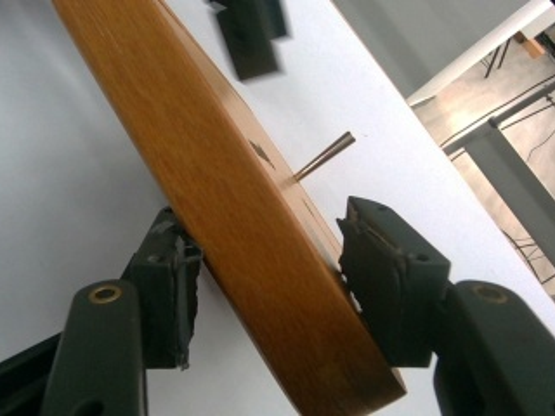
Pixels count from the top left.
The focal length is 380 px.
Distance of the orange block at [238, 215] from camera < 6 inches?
yes
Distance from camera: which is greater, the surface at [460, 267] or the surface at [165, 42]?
the surface at [460, 267]
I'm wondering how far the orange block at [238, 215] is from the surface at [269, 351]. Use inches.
1 inch
